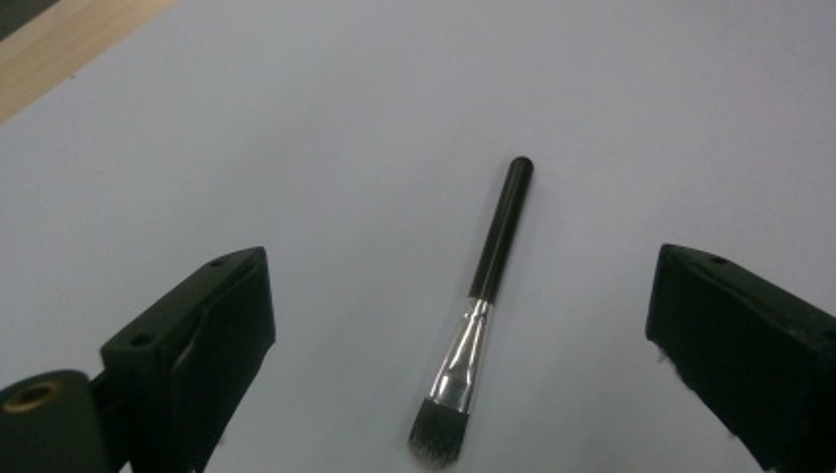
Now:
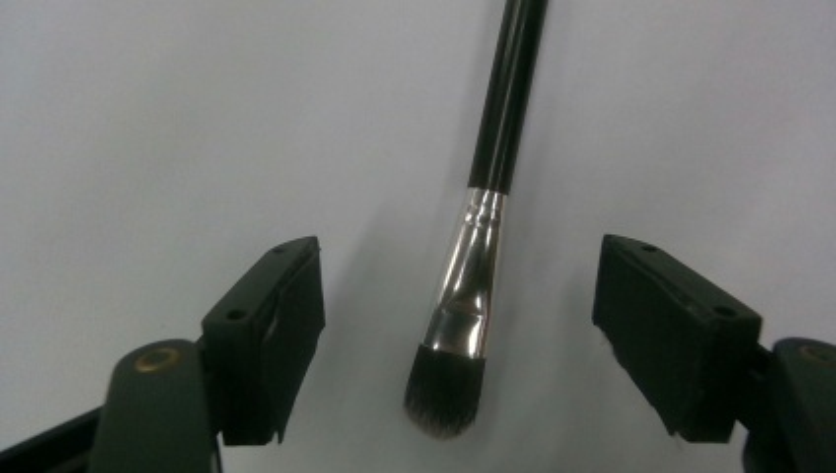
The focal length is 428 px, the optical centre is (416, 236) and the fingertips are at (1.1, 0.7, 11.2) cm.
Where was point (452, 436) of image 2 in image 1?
[440, 468]
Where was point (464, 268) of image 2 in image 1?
[460, 348]
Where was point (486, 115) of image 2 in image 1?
[484, 251]
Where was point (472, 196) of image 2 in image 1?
[469, 302]
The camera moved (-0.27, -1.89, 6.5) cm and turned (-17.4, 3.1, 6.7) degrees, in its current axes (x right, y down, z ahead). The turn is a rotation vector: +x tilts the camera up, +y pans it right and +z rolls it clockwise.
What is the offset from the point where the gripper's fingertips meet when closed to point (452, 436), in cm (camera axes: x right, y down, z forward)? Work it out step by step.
Same point in image 1: (440, 468)
Lens distortion: small
With the camera's turn undone = (440, 468) rotated by (17.4, -3.1, -6.7) degrees = (432, 317)
Shift in y = 317 - 436 = -119 px
Pixels from centre = 317 - 236 = 81 px
Depth = (focal length * move down - pixels from centre * move ahead) / shift = (428 * (-1.89) - 81 * 6.5) / (-119) = (-808.92 - 526.5) / (-119) = -1335.42 / (-119) = 11.2 cm
Right of the camera = (x - centre x) * depth / focal length = (452 - 416) * 11.2 / 428 = 0.9 cm
Down from the camera = (y - centre y) * depth / focal length = (436 - 236) * 11.2 / 428 = 5.2 cm
From the fingertips = (right, down, depth) - fingertips = (0.9, 5.2, 11.2) - (1.1, 0.7, 11.2) = (-0.2, 4.5, 0.0) cm
Between the fingers? no
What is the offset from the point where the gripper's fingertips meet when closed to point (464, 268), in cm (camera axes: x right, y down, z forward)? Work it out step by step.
Same point in image 1: (460, 348)
Lens distortion: small
With the camera's turn undone = (460, 348) rotated by (17.4, -3.1, -6.7) degrees = (440, 211)
Shift in y = 211 - 268 = -57 px
Pixels from centre = 211 - 236 = -25 px
Depth = (focal length * move down - pixels from centre * move ahead) / shift = (428 * (-1.89) - (-25) * 6.5) / (-57) = (-808.92 - (-162.5)) / (-57) = -646.42 / (-57) = 11.3 cm
Right of the camera = (x - centre x) * depth / focal length = (464 - 416) * 11.3 / 428 = 1.3 cm
Down from the camera = (y - centre y) * depth / focal length = (268 - 236) * 11.3 / 428 = 0.8 cm
From the fingertips = (right, down, depth) - fingertips = (1.3, 0.8, 11.3) - (1.1, 0.7, 11.2) = (0.2, 0.1, 0.1) cm
Between the fingers? yes
